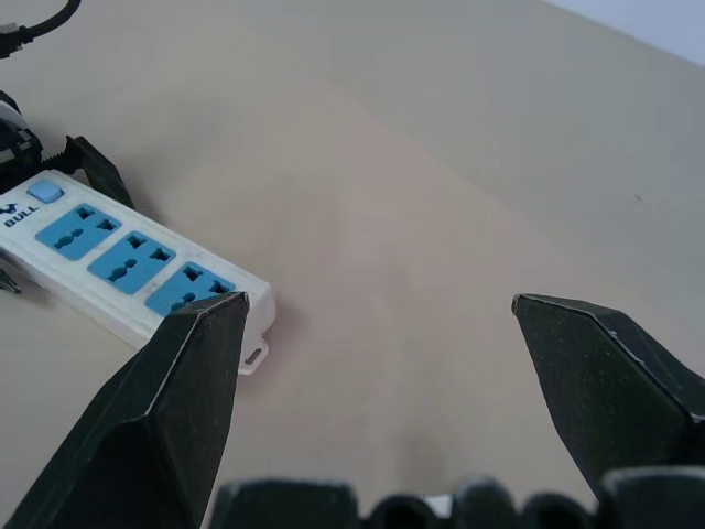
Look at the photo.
Judging by depth only, is the spot at (559, 317) nearer to the viewer than the spot at (121, 320)? Answer yes or no.
=> yes
Judging by depth only, is the spot at (72, 237) nearer to the viewer than the spot at (204, 356)? Answer yes or no.
=> no
Judging by depth only, is the spot at (535, 345) nearer to the viewer than the spot at (614, 411)? Answer yes or no.
=> no
what depth is the spot at (273, 270) at
[centimeters] Tell me briefly.
=> That's 26.8 cm.
